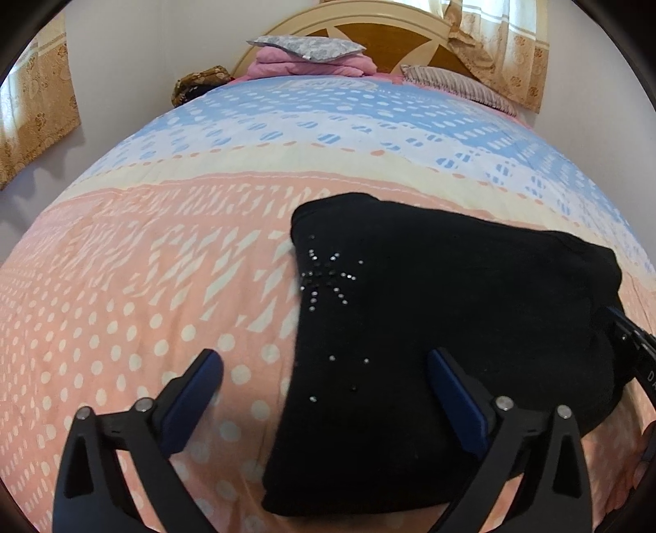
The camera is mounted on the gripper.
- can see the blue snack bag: N
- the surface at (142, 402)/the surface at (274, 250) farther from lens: the surface at (274, 250)
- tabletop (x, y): not in view
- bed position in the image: (164, 254)
